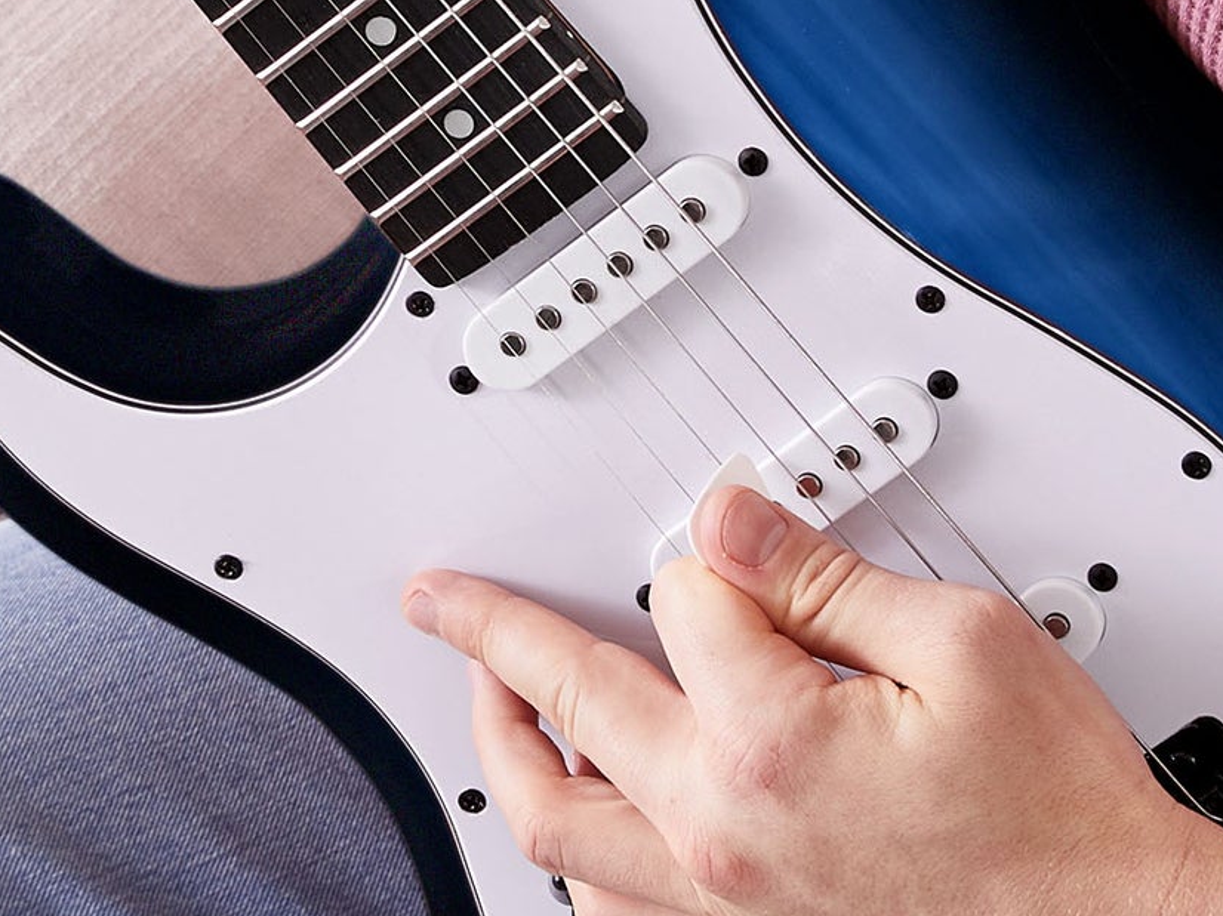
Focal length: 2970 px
What is the depth value of the fret wire at pixel (478, 141), in meters? Answer: Roughly 0.602 meters
How far into the scene is pixel (1155, 703), counting from the camera, in meters? Answer: Roughly 0.625 meters
quick q: pixel (412, 653) under 0.94 meters from the cam? Answer: Yep
Which is closer: pixel (141, 748), pixel (960, 827)? Answer: Pixel (960, 827)
